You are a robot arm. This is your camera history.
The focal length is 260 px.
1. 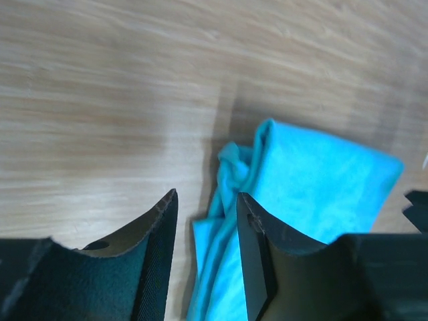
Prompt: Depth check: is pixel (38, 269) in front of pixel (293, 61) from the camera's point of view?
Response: yes

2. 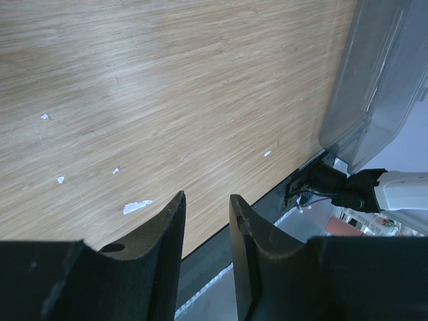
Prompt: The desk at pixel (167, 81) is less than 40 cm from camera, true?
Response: yes

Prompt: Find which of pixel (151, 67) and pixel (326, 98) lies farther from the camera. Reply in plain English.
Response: Of the two, pixel (151, 67) and pixel (326, 98), the farther is pixel (326, 98).

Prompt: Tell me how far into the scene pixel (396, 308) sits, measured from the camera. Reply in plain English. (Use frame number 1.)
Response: In camera coordinates, pixel (396, 308) has a depth of 2.9 cm.

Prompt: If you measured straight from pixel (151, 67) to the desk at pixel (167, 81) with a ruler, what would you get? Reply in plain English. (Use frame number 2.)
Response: Between pixel (151, 67) and the desk at pixel (167, 81), the distance is 2.1 cm.

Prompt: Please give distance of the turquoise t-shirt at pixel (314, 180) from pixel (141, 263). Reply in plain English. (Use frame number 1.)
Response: A string stretched from the turquoise t-shirt at pixel (314, 180) to pixel (141, 263) would measure 20.2 cm.

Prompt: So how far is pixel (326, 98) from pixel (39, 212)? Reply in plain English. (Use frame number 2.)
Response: The 3D distance between pixel (326, 98) and pixel (39, 212) comes to 47.1 cm.

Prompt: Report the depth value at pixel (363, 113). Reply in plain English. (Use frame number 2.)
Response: From the lens, pixel (363, 113) is about 58.4 cm away.

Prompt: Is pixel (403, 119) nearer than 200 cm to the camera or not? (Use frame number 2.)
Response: yes

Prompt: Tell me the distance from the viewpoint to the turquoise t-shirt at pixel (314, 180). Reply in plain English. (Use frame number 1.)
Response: The camera is separated from the turquoise t-shirt at pixel (314, 180) by 23.7 cm.

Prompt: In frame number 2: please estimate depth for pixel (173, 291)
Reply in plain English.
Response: Relative to the camera, pixel (173, 291) sits at a depth of 9.5 cm.

